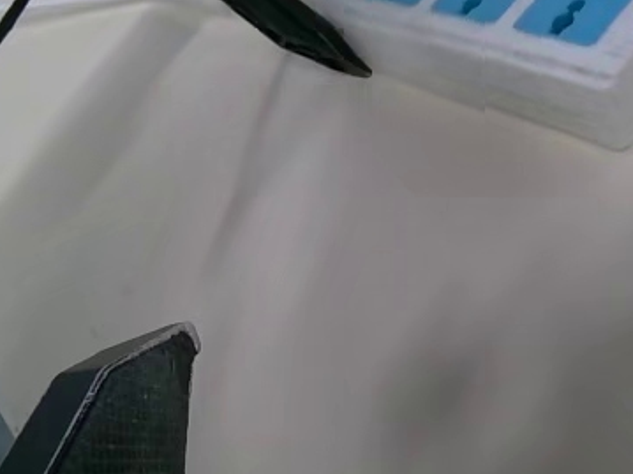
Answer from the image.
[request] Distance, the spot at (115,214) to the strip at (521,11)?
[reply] 216 mm
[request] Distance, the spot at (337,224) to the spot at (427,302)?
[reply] 56 mm
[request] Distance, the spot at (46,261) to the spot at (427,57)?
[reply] 223 mm
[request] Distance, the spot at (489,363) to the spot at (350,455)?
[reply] 48 mm
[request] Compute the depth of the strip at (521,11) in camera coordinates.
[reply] 217 mm
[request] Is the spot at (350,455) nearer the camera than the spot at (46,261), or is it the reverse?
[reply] the spot at (350,455)
